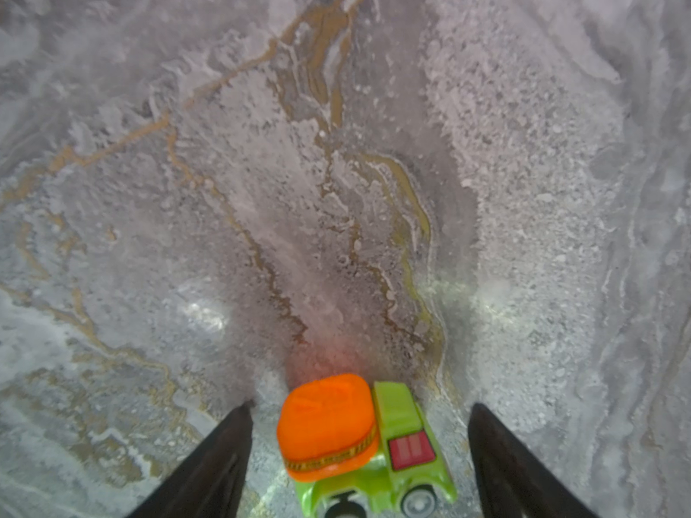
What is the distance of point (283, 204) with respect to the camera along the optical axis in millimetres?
89

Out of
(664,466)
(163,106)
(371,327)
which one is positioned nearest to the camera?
(163,106)

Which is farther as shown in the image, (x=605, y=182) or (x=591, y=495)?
(x=591, y=495)

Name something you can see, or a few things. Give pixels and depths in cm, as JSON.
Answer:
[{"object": "orange-green truck", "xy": [356, 441], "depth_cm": 8.2}]

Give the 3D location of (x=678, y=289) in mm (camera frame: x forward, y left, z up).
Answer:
(109, -133, -12)

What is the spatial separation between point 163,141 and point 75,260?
0.042 m

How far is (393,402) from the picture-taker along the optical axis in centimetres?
9.2

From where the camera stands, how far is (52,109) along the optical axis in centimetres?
7.9

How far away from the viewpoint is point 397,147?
8.8 cm

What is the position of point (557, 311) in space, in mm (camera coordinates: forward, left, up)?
(107, -81, -19)

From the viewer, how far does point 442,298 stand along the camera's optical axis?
0.332 feet

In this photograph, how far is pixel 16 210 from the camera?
8.4 cm

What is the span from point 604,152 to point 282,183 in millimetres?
107

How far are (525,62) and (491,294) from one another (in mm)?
70

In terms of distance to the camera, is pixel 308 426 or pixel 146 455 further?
pixel 146 455

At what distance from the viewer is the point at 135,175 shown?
0.276ft

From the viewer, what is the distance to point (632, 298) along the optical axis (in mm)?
108

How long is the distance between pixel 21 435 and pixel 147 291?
6.3cm
